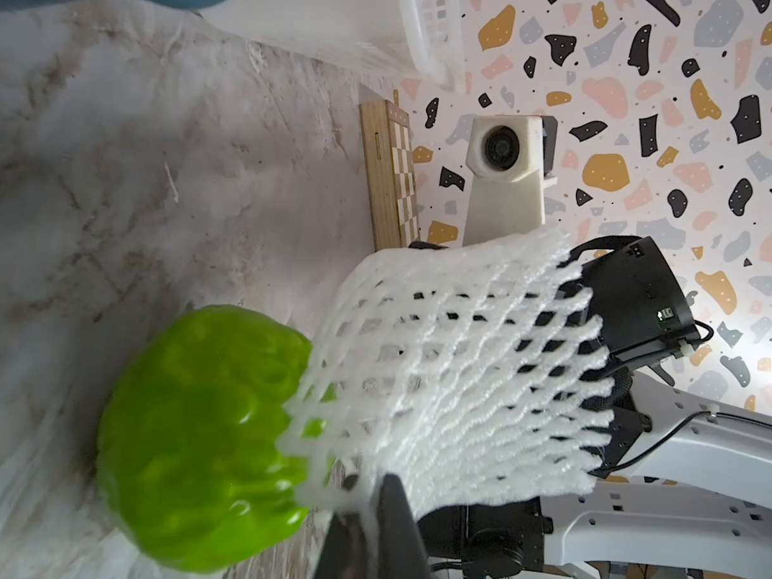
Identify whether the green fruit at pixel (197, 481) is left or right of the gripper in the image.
left
